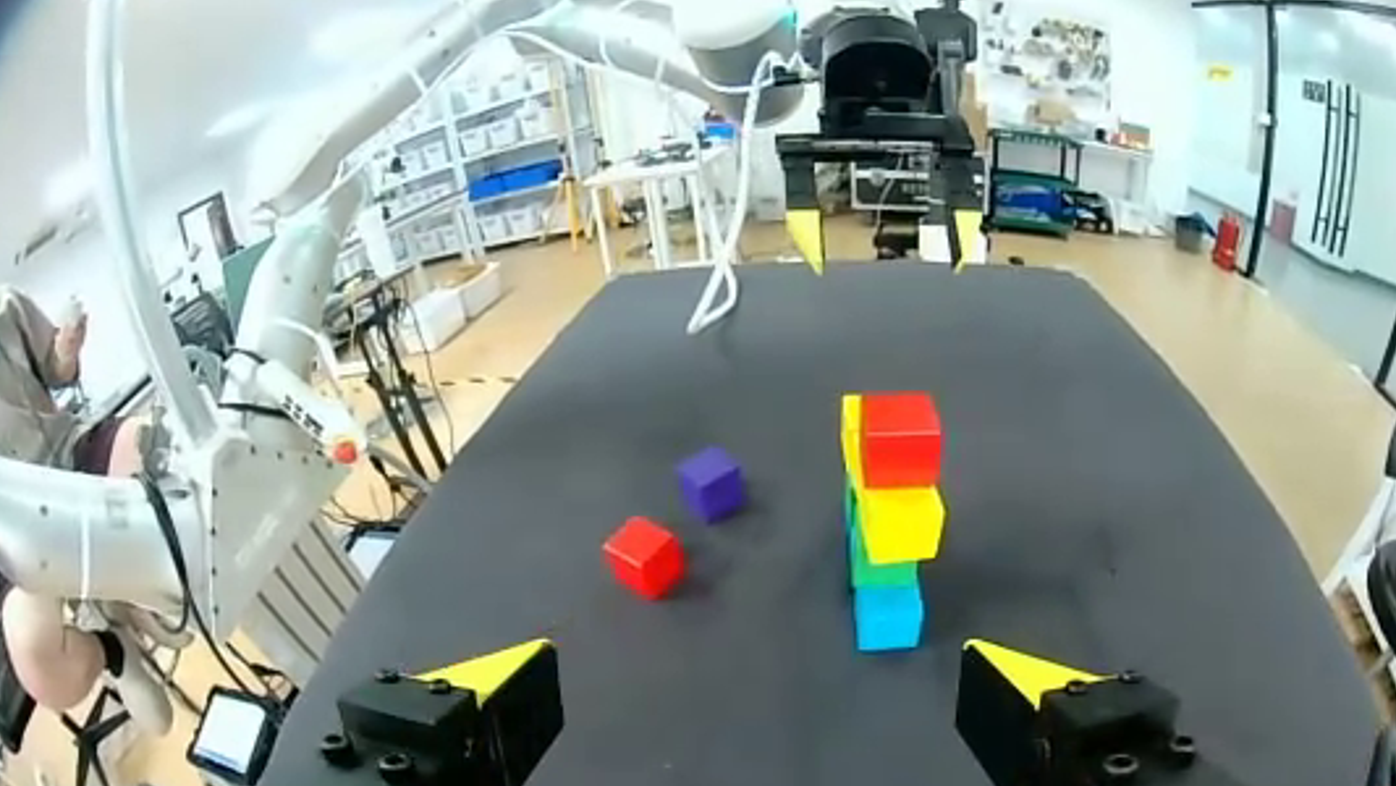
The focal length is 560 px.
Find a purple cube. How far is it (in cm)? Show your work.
Location: (713, 480)
Edge pixels: (698, 453), (728, 514)
Span in pixels = √((728 - 698)² + (514 - 453)²) = 68 px
Actual span ≈ 4.3 cm
Depth = focal length × actual span / span in pixels = 560 × 4.3 / 68 = 35.4 cm
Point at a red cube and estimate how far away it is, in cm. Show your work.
Location: (642, 554)
Edge pixels: (618, 529), (675, 586)
Span in pixels = √((675 - 618)² + (586 - 529)²) = 81 px
Actual span ≈ 4.6 cm
Depth = focal length × actual span / span in pixels = 560 × 4.6 / 81 = 31.8 cm
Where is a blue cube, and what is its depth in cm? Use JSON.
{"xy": [886, 611], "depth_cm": 25.4}
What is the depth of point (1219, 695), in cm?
20.5
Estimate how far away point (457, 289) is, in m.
2.63
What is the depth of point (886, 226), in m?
3.21
